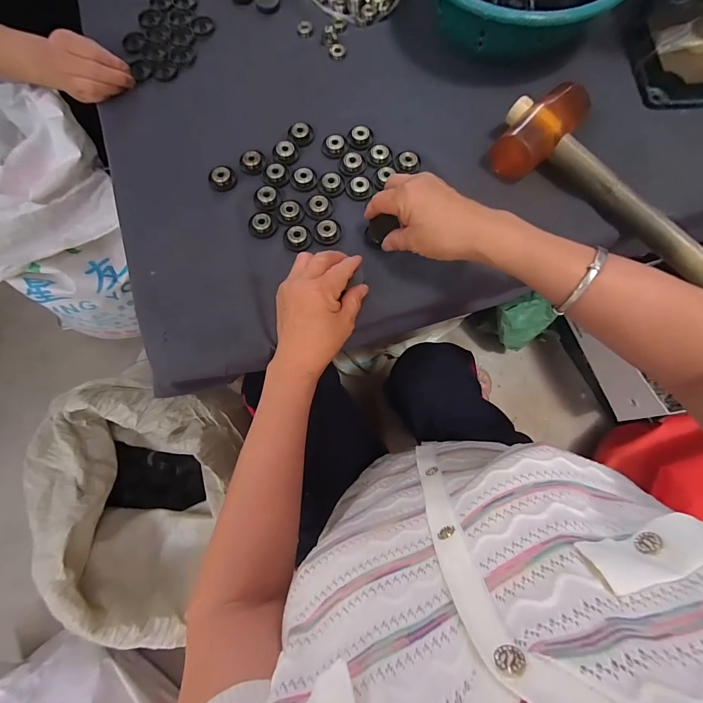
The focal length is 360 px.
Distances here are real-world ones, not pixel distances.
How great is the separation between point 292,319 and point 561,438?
77.7 cm

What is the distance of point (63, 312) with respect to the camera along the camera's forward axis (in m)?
0.647

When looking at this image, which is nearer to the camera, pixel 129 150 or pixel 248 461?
pixel 248 461

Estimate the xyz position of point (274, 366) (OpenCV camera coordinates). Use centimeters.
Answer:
(-7.5, 1.4, 35.3)

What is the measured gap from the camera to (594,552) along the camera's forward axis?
0.593 feet

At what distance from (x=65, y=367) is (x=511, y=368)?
114.5cm

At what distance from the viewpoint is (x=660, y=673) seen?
13.2 centimetres

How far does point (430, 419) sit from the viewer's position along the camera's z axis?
1.436ft

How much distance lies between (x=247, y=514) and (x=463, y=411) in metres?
0.276

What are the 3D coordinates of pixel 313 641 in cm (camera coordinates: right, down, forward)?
(-2.3, 17.8, 22.2)

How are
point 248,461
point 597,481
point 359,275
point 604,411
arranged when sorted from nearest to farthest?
point 597,481, point 248,461, point 359,275, point 604,411

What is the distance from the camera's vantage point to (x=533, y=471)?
0.251 m

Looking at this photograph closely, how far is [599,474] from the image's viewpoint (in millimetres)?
262

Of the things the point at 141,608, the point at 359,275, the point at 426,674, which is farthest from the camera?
the point at 141,608

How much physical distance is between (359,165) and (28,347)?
1.036 m

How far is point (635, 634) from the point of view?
0.477ft

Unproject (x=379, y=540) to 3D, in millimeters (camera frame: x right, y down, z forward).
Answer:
(20, 136, 262)

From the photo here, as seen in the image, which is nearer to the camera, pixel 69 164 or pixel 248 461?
pixel 248 461

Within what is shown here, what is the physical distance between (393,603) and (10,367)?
118.5 centimetres

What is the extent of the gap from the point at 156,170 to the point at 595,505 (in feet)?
1.827

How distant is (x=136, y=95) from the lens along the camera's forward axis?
491 millimetres

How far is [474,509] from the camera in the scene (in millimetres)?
244

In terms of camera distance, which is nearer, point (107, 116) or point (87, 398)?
point (107, 116)
